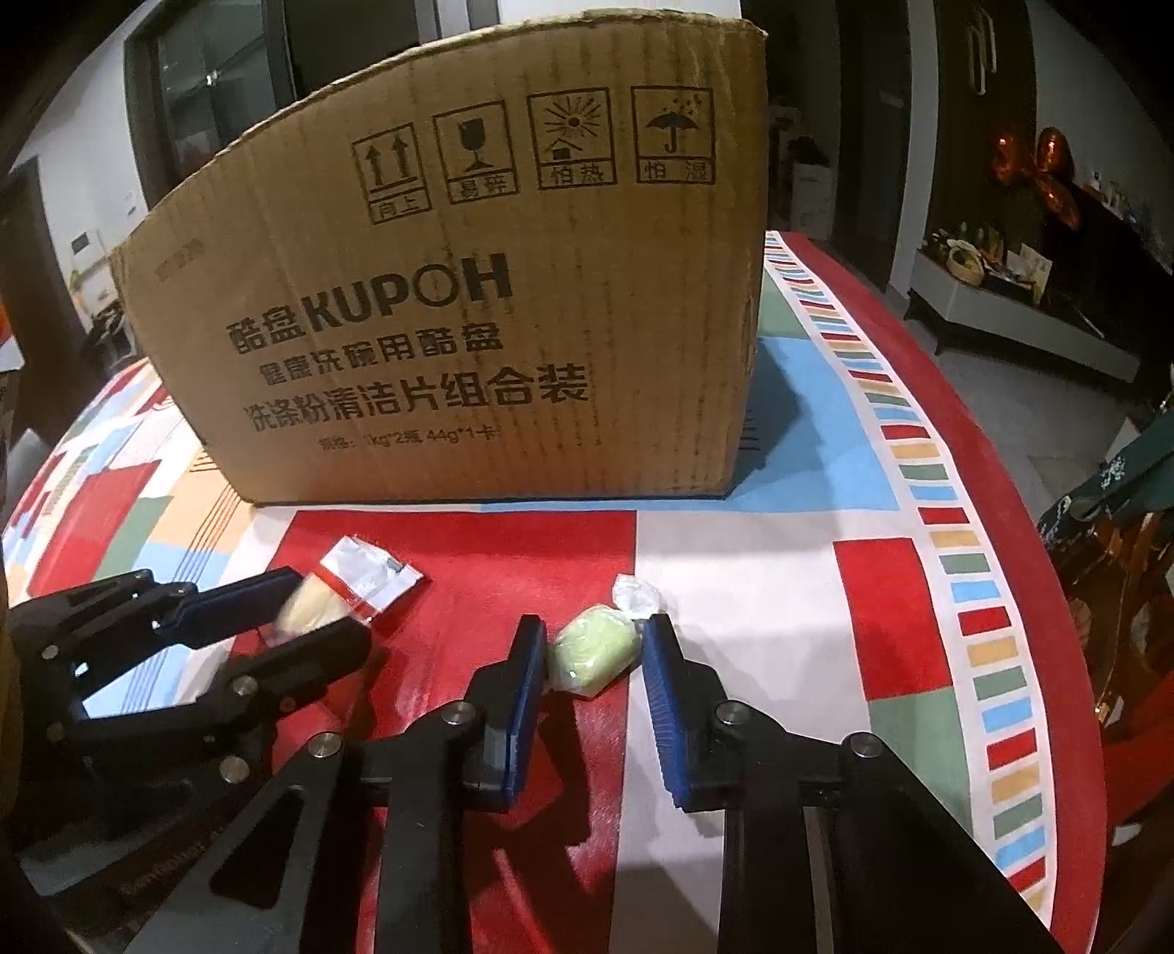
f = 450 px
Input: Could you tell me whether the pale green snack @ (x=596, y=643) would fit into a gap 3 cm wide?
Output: Yes.
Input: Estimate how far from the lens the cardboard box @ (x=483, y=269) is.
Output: Approximately 9.8 cm.
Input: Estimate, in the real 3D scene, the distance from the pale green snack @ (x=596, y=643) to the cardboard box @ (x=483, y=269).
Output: Approximately 10.1 cm.
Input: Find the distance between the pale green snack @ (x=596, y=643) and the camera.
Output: Approximately 11.8 cm.
